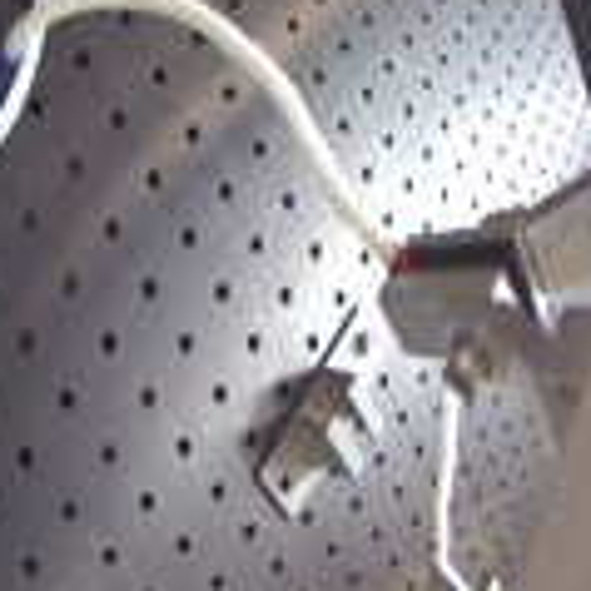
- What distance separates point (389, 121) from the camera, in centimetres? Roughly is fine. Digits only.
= 30
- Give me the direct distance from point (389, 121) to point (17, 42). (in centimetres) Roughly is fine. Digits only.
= 21
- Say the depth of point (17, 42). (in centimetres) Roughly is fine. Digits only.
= 15
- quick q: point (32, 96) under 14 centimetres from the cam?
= No
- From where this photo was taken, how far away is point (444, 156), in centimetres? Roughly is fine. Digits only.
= 33
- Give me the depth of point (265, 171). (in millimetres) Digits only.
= 247
